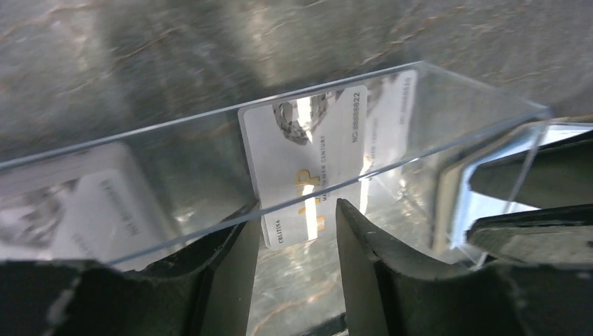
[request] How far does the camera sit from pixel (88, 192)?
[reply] 4.6in.
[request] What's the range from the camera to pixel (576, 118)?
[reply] 9.3in.
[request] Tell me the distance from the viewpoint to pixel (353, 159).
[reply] 6.4in.
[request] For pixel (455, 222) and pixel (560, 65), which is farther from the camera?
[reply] Pixel (455, 222).
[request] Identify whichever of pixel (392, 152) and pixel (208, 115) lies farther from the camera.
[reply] Pixel (392, 152).
